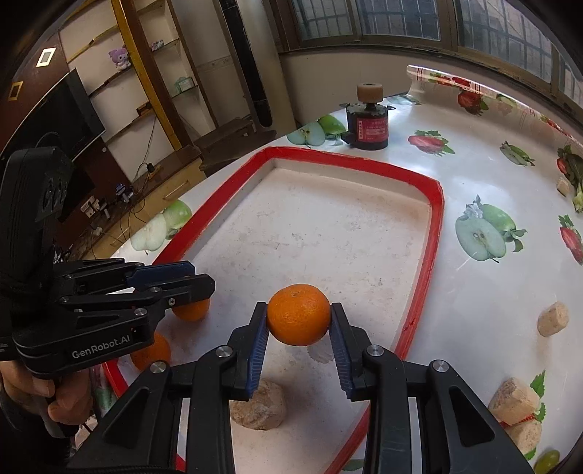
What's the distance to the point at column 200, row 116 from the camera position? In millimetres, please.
1573 millimetres.
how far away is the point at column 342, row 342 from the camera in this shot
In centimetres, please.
8.7 centimetres.
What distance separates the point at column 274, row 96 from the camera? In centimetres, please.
151.5 centimetres.
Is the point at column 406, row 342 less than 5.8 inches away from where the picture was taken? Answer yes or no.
Yes.
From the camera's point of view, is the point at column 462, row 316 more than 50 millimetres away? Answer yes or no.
Yes.
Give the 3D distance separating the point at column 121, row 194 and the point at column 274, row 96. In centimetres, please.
143.4 centimetres.
